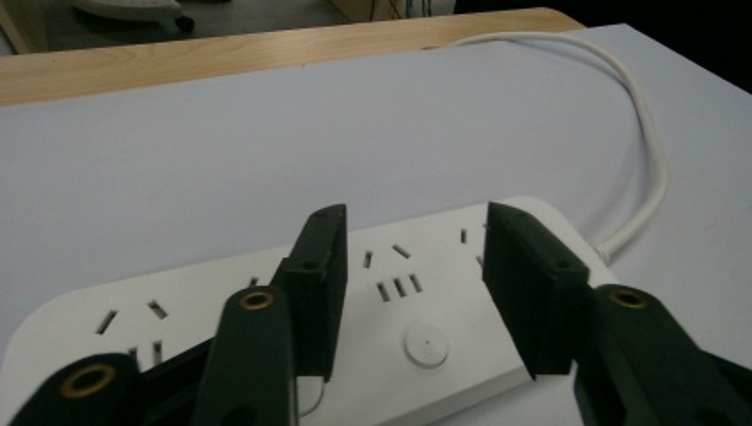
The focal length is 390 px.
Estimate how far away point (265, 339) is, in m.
0.061
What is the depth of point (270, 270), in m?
0.134
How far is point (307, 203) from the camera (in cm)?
19.9
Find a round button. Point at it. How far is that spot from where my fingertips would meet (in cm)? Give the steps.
Where the fingertips would meet: at (409, 238), depth: about 11.4 cm
Round button: at (426, 345), depth: about 12.3 cm
Ahead = object depth - fingertip depth = 12.3 - 11.4 = 0.9 cm
Right of the fingertips: about 0.6 cm
Down from the fingertips: about 3.5 cm
Straight-line distance = sqrt(ahead^2 + right^2 + down^2) = sqrt(0.9^2 + 0.6^2 + 3.5^2) = 3.7 cm
